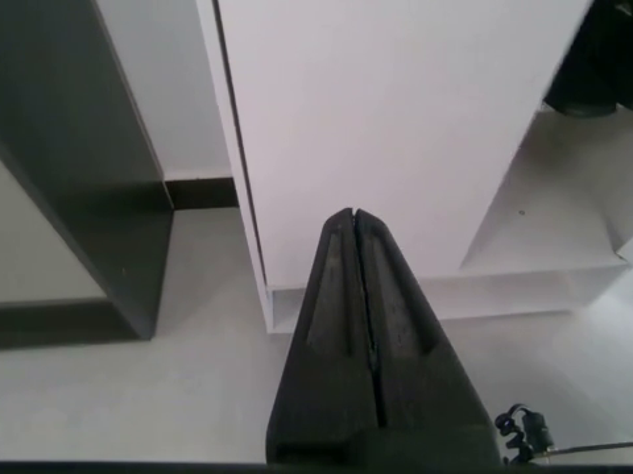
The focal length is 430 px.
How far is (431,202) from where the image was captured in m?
0.297

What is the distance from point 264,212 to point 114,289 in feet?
0.520

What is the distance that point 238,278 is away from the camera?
48.3 centimetres

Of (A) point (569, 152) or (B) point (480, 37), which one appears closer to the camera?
(B) point (480, 37)

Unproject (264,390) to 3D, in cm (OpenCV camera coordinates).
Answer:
(-5.0, 14.7, 41.1)

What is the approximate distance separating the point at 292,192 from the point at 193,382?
9.49 inches

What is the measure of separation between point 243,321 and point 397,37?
1.084 ft

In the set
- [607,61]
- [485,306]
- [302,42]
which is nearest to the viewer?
[302,42]

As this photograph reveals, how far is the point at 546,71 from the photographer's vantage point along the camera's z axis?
223 millimetres

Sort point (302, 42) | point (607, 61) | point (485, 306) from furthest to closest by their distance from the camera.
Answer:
point (485, 306), point (607, 61), point (302, 42)

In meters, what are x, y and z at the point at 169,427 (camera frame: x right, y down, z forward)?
(-0.134, 0.174, 0.390)

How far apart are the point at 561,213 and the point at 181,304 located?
0.396m

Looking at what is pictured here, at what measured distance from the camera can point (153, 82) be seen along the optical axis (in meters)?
0.413

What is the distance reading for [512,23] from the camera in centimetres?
20.1

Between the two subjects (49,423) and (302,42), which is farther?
(49,423)

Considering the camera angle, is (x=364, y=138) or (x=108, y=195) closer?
(x=364, y=138)

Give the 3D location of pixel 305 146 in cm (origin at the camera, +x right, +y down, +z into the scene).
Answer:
(-0.6, -5.2, 24.8)

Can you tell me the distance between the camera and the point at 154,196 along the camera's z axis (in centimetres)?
47.1

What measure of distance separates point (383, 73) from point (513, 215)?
10.27 inches

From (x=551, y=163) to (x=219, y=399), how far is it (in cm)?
41.3

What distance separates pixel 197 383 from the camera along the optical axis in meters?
0.413

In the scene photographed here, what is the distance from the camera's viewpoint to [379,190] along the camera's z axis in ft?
0.926

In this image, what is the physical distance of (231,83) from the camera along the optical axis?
214mm
